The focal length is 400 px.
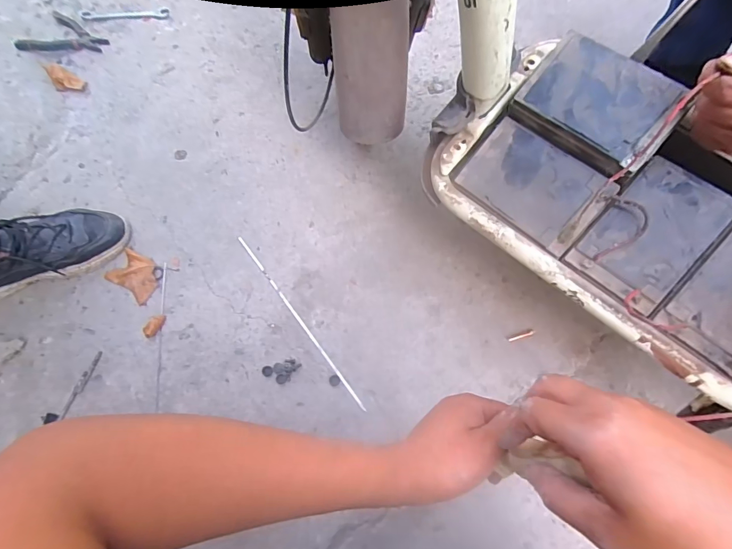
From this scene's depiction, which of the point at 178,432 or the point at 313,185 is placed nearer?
the point at 178,432

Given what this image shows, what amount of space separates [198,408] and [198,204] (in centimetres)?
35.0

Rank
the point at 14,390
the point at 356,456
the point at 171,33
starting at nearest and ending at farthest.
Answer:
the point at 356,456 < the point at 14,390 < the point at 171,33

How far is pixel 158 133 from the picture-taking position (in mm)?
758

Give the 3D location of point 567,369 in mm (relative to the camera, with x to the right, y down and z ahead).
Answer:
(295, 140, 589)

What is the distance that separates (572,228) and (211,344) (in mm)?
523

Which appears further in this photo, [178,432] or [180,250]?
[180,250]

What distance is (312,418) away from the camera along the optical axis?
22.44 inches

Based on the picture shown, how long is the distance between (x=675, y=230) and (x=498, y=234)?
17.1cm

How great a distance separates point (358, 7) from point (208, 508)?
0.468 m

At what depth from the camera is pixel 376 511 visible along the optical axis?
0.522 meters

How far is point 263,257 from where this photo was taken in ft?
2.189

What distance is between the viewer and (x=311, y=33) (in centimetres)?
53.8

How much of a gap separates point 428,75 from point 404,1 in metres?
0.387

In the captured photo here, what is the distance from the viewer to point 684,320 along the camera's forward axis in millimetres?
393

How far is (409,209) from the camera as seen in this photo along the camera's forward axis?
27.26 inches

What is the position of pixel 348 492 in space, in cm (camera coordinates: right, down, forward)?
(-1.2, 14.8, 27.3)

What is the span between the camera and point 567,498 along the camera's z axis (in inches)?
8.70

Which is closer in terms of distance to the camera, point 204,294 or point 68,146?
point 204,294

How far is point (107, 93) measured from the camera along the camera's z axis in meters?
0.796

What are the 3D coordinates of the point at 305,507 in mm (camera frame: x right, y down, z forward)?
(-40, 154, 264)

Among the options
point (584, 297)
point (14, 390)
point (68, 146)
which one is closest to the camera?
point (584, 297)

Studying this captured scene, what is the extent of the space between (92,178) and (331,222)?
1.495ft
